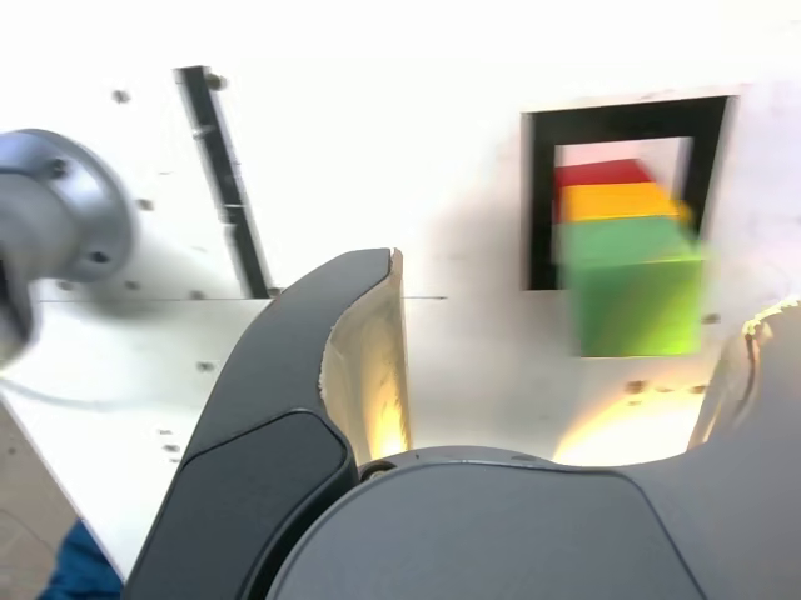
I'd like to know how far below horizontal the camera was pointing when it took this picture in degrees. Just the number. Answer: 58
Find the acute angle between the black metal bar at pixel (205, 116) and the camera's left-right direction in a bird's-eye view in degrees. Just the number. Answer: 82
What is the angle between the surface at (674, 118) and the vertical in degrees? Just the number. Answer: 89
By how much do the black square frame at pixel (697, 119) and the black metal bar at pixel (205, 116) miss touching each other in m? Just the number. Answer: 0.17
